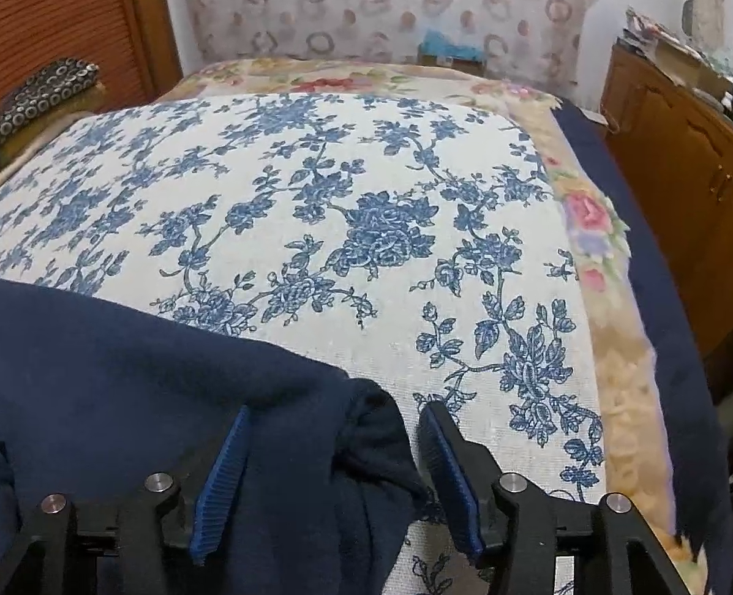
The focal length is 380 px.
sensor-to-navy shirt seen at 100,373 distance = 12.1 cm
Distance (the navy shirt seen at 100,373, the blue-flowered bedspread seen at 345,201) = 15.2 cm
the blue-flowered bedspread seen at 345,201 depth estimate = 20.7 cm
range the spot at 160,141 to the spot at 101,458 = 27.4 cm
